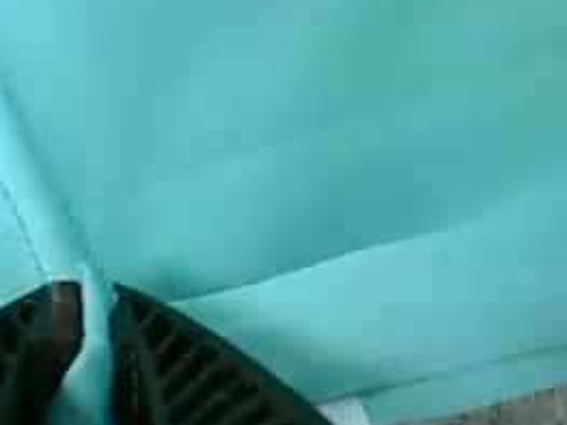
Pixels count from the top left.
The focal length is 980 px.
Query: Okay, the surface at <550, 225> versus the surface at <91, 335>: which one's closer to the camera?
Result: surface at <91, 335>
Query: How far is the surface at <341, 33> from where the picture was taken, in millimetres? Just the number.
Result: 136
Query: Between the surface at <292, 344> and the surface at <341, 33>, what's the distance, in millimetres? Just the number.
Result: 45
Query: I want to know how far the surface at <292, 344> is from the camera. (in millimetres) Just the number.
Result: 146
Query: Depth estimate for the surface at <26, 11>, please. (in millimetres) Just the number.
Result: 129
